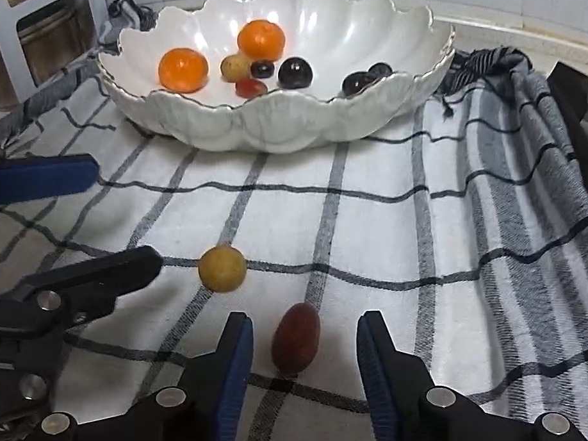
Prompt: Grasp planning: width of the dark red oval fruit at (296, 337)? Measure in cm. Use a full sentence.
Response: The dark red oval fruit at (296, 337) is approximately 1.9cm in width.

Prompt: I'm trying to tell which is farther from the camera, the dark red oval fruit at (296, 337) or the white stand. Use a full sentence.
Response: In this photo, of the dark red oval fruit at (296, 337) and the white stand, the more distant one is the white stand.

Prompt: Determine the length of the dark red oval fruit at (296, 337). Measure in cm. Use a full sentence.
Response: In the real world, the longest dimension of the dark red oval fruit at (296, 337) is about 3.1cm.

